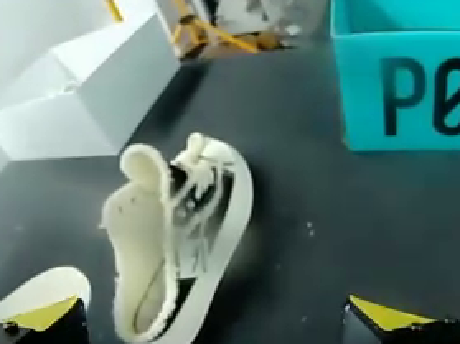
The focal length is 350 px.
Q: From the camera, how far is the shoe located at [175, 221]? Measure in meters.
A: Somewhere near 0.297 meters.
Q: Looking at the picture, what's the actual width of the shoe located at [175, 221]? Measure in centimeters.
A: 13.1 centimeters
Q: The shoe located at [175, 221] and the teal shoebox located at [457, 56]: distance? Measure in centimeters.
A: About 31.2 centimeters apart.
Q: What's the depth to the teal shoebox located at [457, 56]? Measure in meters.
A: Somewhere near 0.263 meters.
